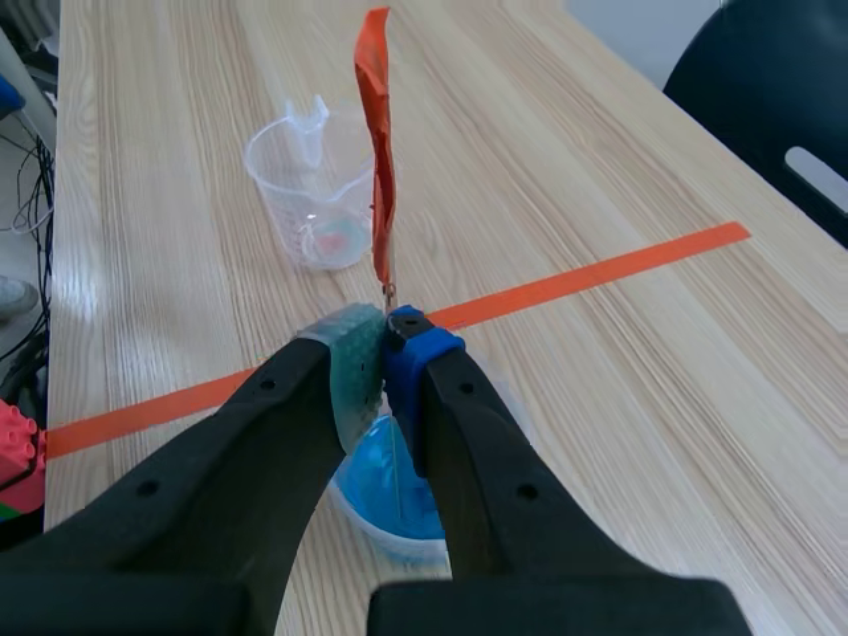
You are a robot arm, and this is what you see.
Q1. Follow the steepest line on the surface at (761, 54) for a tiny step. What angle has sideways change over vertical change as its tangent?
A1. 20°.

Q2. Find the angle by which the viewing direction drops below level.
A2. 55°.

